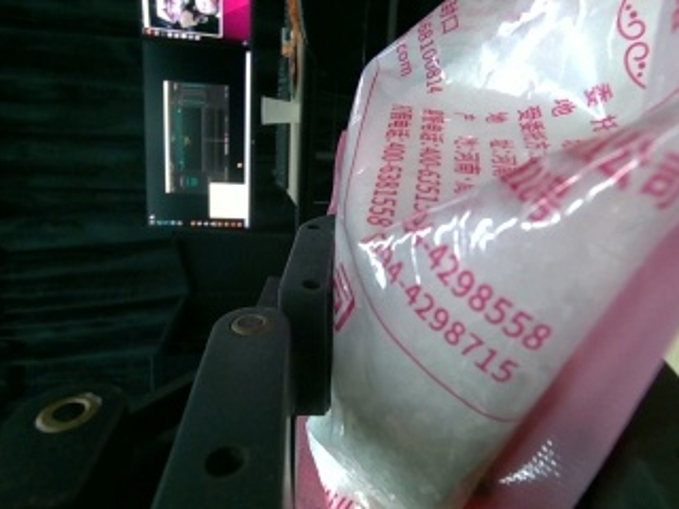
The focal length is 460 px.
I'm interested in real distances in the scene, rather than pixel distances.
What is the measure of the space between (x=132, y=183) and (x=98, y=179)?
151 mm

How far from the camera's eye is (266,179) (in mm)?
1925

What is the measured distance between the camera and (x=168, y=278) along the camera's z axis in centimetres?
222.2

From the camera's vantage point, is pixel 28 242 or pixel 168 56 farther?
pixel 28 242

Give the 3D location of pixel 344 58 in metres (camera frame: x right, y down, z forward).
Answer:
(0.016, -0.518, 1.214)

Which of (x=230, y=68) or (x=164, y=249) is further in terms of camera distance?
(x=164, y=249)

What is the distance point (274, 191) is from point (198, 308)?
2.088 ft

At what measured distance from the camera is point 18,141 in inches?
82.68

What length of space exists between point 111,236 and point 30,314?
0.55m

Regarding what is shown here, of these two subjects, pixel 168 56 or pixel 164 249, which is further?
pixel 164 249

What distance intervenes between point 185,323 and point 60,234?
2.515 feet

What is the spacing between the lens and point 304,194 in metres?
1.29

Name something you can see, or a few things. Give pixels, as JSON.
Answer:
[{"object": "bag", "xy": [514, 264]}]

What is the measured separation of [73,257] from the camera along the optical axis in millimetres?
2207

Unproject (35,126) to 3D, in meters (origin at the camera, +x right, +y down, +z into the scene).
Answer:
(-1.327, -0.562, 2.090)

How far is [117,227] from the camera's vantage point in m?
2.18

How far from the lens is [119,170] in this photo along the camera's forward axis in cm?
212.6

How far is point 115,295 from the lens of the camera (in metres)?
2.24
